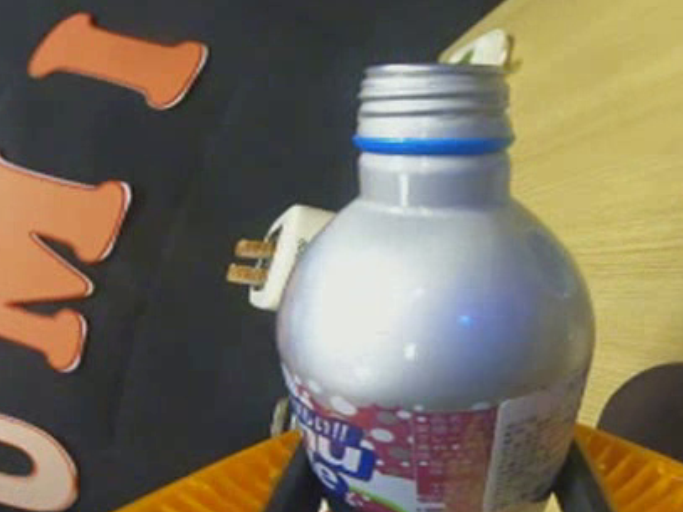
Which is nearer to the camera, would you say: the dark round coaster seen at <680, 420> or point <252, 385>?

Closer: the dark round coaster seen at <680, 420>

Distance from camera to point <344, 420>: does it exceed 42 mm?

yes

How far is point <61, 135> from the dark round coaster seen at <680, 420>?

Straight line: 750 mm.

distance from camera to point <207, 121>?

About 710 mm.

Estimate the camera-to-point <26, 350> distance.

648 mm.

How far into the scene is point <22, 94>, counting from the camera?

642 mm or so.

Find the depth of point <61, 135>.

660 mm or so.

